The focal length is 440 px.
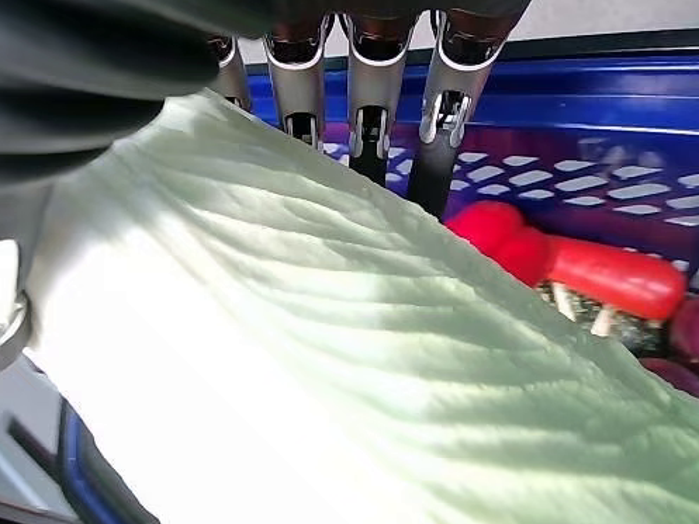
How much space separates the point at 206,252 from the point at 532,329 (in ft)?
0.211

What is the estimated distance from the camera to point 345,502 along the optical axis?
0.079 metres

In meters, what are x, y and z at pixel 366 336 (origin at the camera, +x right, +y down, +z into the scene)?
(0.003, 0.013, 0.081)

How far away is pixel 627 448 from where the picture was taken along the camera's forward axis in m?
0.079

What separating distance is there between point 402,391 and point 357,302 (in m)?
0.018

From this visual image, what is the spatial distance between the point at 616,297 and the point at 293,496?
0.295 m

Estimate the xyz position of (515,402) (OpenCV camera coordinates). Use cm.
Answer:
(2.8, 2.4, 7.8)

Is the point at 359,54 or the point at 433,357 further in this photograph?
the point at 359,54

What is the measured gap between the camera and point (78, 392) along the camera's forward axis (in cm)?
9.5

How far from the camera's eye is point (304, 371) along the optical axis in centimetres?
8.1

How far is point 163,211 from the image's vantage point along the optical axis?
8.8 centimetres

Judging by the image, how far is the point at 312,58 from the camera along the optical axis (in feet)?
0.391

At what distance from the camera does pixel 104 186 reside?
9.0cm

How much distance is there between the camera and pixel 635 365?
0.094 metres

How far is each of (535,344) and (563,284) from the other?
272mm

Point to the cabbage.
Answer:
(366, 360)

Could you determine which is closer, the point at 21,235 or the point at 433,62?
the point at 21,235

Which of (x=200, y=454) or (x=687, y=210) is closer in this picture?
(x=200, y=454)
